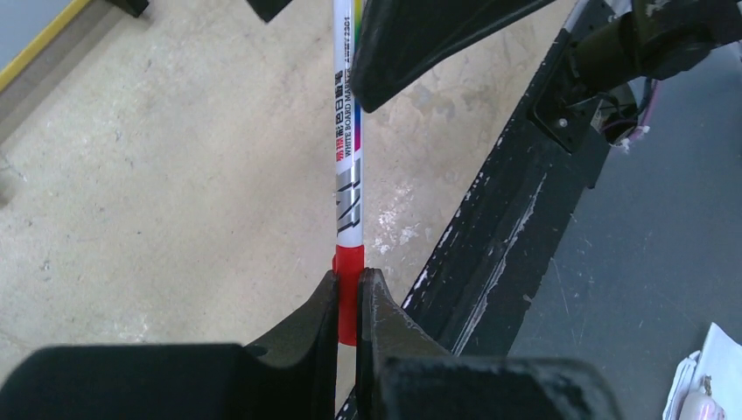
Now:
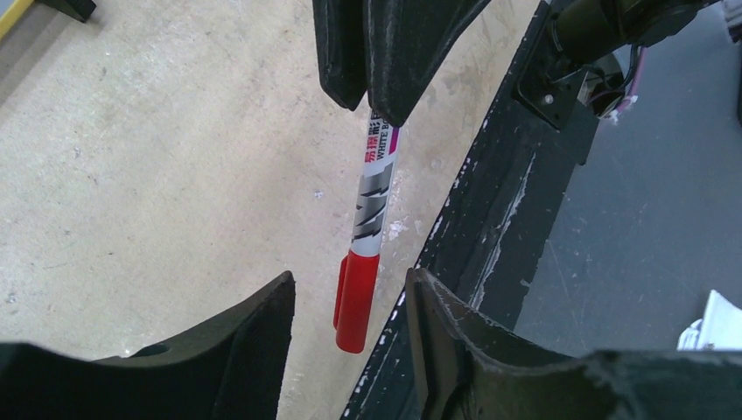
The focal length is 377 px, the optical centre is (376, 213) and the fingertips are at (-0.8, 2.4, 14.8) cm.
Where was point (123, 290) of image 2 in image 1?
[147, 268]
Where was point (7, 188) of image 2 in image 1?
[52, 163]
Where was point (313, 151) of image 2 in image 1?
[334, 154]
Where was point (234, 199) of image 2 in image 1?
[257, 192]
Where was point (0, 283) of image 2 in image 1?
[38, 251]
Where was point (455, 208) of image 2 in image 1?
[465, 219]
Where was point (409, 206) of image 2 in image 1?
[421, 213]
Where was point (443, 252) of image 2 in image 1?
[450, 260]
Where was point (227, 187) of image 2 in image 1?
[252, 180]
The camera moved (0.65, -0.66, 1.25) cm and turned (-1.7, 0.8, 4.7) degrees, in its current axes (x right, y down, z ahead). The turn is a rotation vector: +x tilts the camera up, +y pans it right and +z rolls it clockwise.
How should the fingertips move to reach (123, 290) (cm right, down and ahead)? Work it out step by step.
In image 1: (147, 268)
Lens distortion: small
Without the rotation = (147, 268) rotated by (1.7, -0.8, -4.7) degrees = (146, 276)
Disparity in x = 146 − 123 = 23 px
Pixels from centre = 146 − 376 = -230 px
Depth = (focal length × move right − pixels from centre × move ahead) ÷ disparity = (377 × 0.65 − (-230) × 1.25) ÷ 23 = (245.05 − (-287.5)) ÷ 23 = 532.55 ÷ 23 = 23.2 cm
Right of the camera ≈ -15.8 cm
Down from the camera ≈ 4.8 cm
Offset = (right, down, depth) − fingertips = (-15.8, 4.8, 23.2) − (-0.8, 2.4, 14.8) = (-15.0, 2.4, 8.4) cm
Between the fingers? no
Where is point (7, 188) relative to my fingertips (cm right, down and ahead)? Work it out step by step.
In image 1: (52, 163)
Lens distortion: small
Without the rotation = (52, 163) rotated by (1.7, -0.8, -4.7) degrees = (38, 178)
Disparity in x = 38 − 7 = 31 px
Pixels from centre = 38 − 376 = -338 px
Depth = (focal length × move right − pixels from centre × move ahead) ÷ disparity = (377 × 0.65 − (-338) × 1.25) ÷ 31 = (245.05 − (-422.5)) ÷ 31 = 667.55 ÷ 31 = 21.5 cm
Right of the camera ≈ -21.3 cm
Down from the camera ≈ -1.4 cm
Offset = (right, down, depth) − fingertips = (-21.3, -1.4, 21.5) − (-0.8, 2.4, 14.8) = (-20.5, -3.8, 6.7) cm
Between the fingers? no
